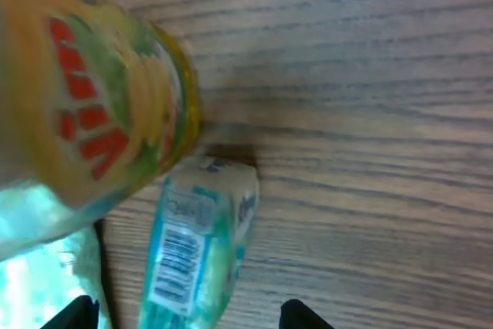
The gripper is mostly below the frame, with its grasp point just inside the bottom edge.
Prompt: Determine whether the small teal packet at pixel (193,258) is within 50 millimeters of the end-effector fingertips.
Response: Yep

